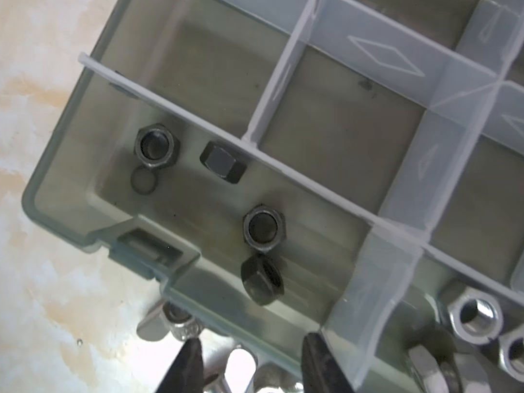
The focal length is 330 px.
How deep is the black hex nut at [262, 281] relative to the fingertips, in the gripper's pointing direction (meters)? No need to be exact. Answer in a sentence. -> The forward distance from the fingertips along the tool axis to the black hex nut at [262, 281] is 0.05 meters.
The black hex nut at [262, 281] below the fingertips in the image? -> No.
